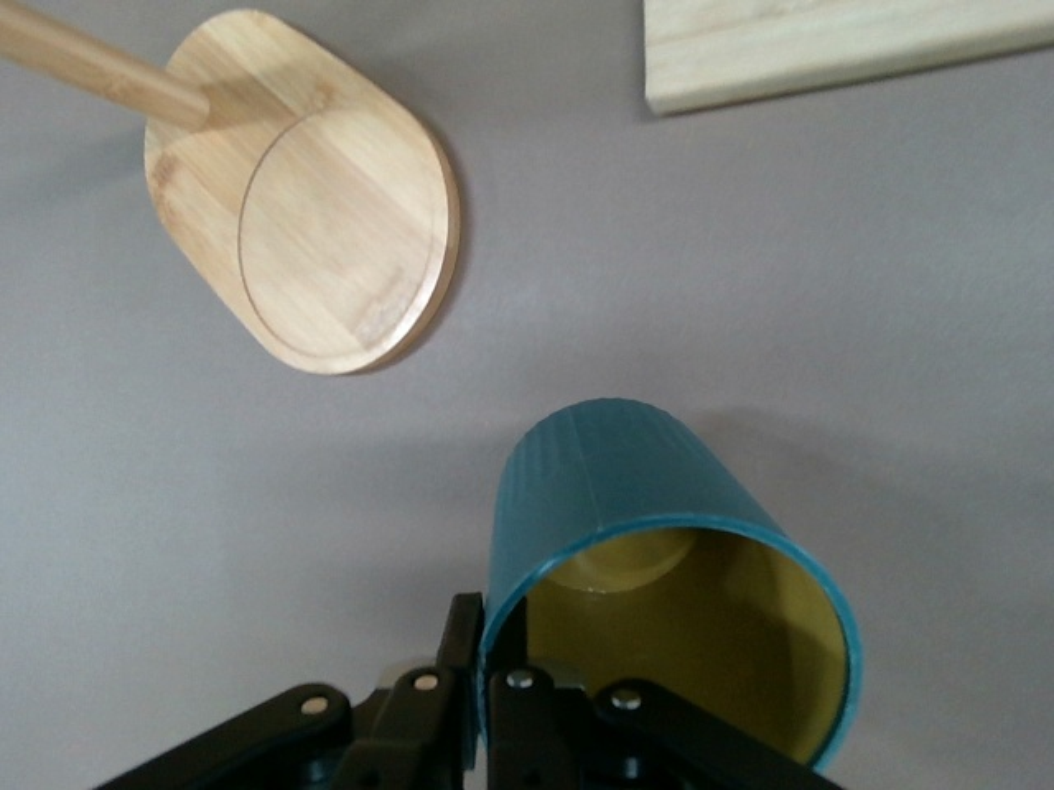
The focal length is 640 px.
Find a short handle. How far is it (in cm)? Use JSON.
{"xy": [38, 41], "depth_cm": 24.6}
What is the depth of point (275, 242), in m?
0.321
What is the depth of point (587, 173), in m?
0.264
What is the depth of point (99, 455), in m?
0.401
